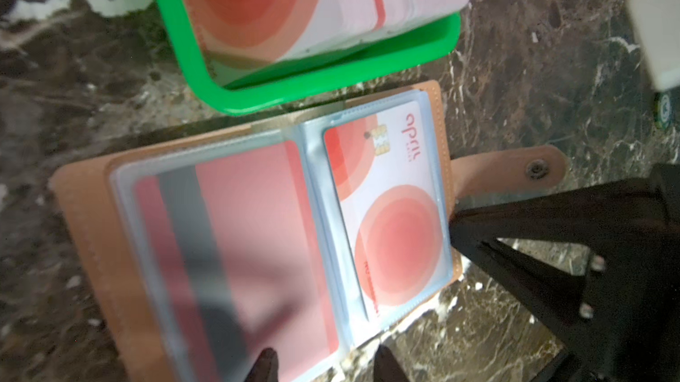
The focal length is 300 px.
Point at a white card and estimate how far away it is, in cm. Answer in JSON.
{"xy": [394, 228], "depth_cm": 13.7}
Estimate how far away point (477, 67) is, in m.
0.173
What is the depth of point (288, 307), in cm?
11.4
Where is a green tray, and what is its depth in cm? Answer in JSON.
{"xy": [321, 86], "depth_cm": 8.4}
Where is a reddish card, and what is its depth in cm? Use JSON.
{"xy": [256, 247], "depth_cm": 10.7}
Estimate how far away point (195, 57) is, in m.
0.068
